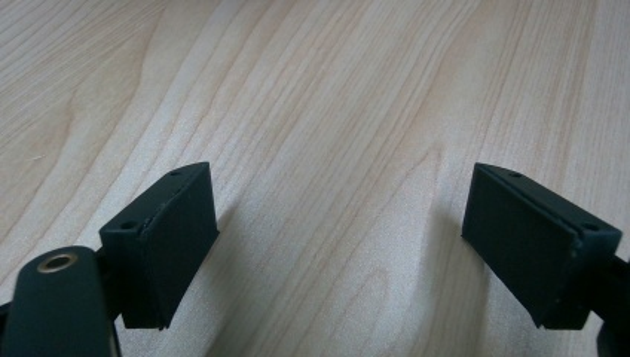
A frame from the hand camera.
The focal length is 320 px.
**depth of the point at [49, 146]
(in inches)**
4.5

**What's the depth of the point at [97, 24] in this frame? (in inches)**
5.6

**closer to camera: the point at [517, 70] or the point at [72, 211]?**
point at [72, 211]

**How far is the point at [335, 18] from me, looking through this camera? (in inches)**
5.7

